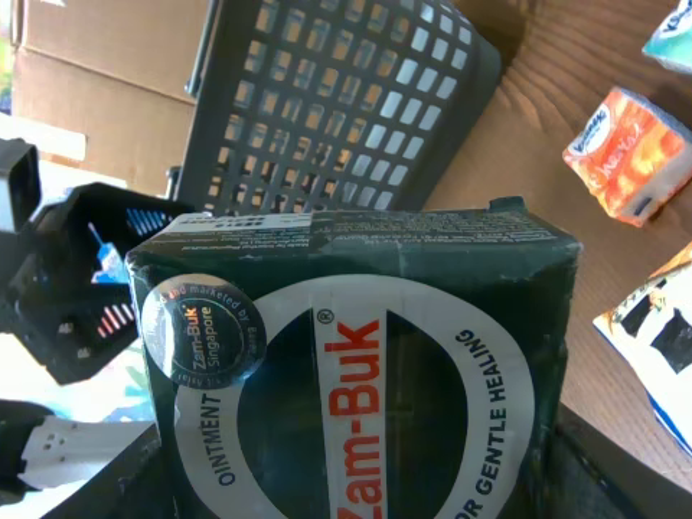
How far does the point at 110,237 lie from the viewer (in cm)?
34.0

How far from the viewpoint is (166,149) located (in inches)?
31.88

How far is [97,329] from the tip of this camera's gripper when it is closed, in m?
0.23

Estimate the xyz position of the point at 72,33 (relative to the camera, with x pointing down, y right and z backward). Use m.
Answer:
(-0.338, -0.410, -0.688)

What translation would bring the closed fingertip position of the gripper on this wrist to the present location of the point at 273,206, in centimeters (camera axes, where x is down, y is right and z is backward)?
(-9.2, -7.8, -41.4)

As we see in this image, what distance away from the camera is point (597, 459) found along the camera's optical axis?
64 millimetres

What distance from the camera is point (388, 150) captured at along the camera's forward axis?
0.49 meters

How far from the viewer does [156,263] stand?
0.06 metres

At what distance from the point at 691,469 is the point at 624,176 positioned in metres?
0.15

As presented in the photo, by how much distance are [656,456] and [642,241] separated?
117mm

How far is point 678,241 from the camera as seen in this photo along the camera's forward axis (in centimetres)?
25.4

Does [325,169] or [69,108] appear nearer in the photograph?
[325,169]

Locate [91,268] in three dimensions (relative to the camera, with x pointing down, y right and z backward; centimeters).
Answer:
(0.7, -17.9, -32.4)

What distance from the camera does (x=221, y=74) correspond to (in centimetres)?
41.1

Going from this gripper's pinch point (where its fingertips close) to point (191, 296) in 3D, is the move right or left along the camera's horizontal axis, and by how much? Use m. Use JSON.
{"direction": "left", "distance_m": 0.019}

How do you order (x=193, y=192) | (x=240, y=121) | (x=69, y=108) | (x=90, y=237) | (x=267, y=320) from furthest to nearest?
(x=69, y=108) > (x=193, y=192) > (x=240, y=121) > (x=90, y=237) > (x=267, y=320)

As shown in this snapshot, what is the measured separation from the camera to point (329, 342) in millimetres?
63

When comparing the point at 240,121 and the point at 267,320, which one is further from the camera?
the point at 240,121

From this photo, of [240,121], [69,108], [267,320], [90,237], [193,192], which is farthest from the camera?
[69,108]

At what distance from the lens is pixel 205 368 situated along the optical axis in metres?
0.06

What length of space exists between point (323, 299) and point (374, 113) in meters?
0.42

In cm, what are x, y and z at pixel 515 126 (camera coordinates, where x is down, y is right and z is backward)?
(-12.1, 15.3, -42.3)

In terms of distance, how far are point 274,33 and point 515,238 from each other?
391 mm

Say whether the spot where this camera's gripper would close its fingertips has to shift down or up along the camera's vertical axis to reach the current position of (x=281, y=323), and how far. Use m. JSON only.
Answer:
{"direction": "up", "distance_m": 0.026}

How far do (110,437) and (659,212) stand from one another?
0.54m

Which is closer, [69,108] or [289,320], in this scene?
[289,320]

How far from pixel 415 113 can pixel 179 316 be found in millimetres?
438
